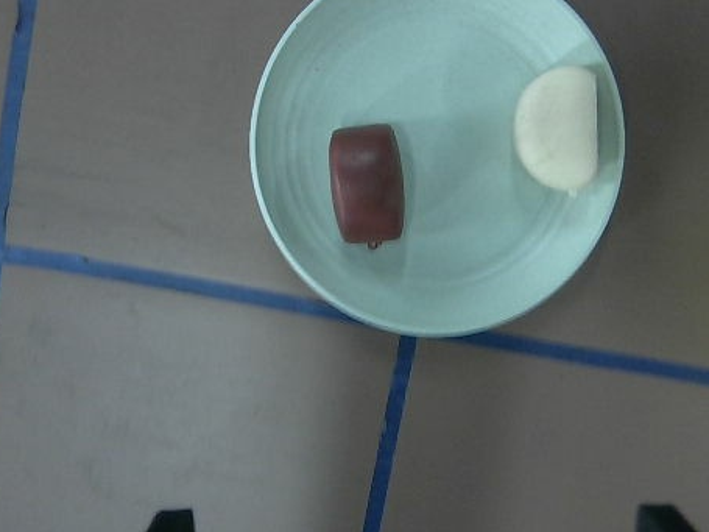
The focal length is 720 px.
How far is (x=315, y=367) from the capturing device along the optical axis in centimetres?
43.2

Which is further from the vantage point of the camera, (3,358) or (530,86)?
(3,358)

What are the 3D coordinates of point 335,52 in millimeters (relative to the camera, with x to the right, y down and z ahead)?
(-11, -121, 407)

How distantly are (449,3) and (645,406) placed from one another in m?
0.27

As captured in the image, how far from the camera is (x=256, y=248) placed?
0.42 meters

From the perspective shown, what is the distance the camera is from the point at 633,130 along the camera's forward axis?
0.42 m

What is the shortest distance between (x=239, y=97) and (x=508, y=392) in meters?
0.24

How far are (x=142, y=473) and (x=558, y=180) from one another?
300 millimetres

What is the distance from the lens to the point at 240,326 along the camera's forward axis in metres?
0.43

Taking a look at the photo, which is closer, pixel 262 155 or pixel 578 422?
pixel 262 155

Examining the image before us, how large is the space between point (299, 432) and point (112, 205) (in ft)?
0.57

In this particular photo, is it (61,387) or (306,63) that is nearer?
(306,63)

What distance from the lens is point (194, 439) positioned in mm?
436

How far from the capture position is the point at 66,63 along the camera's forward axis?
16.18 inches

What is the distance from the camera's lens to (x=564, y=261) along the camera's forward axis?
0.40 m

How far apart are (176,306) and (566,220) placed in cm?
23.1

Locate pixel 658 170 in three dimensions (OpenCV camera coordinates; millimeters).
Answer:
(177, -56, 420)

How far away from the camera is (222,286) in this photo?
1.398 feet

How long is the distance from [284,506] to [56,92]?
0.914ft

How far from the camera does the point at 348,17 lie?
402mm

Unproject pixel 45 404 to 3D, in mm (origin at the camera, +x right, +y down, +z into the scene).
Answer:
(-185, 83, 433)
